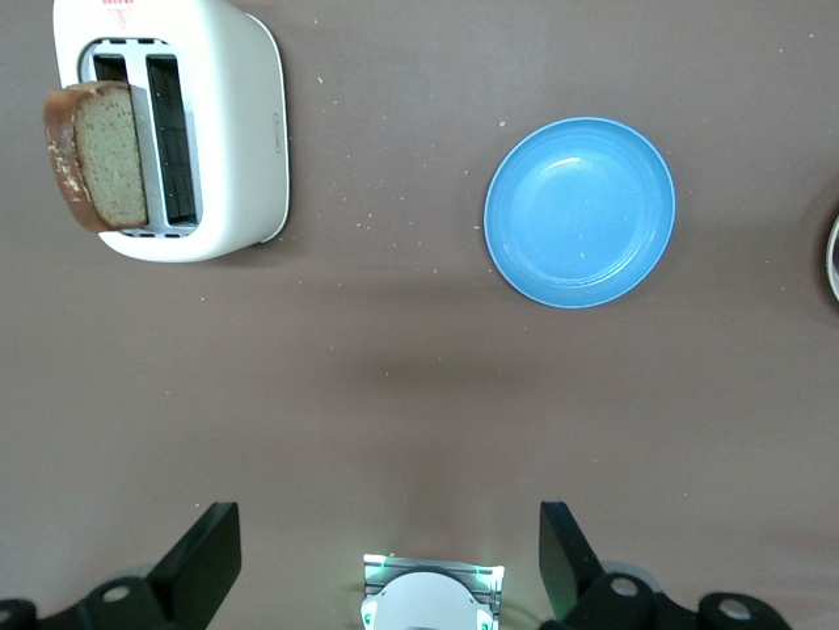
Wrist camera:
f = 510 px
Query: farther from camera: the toaster at (199, 62) or the blue plate at (581, 200)?
Result: The blue plate.
Query: would the blue plate at (581, 200) be more than 0.1 m across
(yes/no)
Result: Yes.
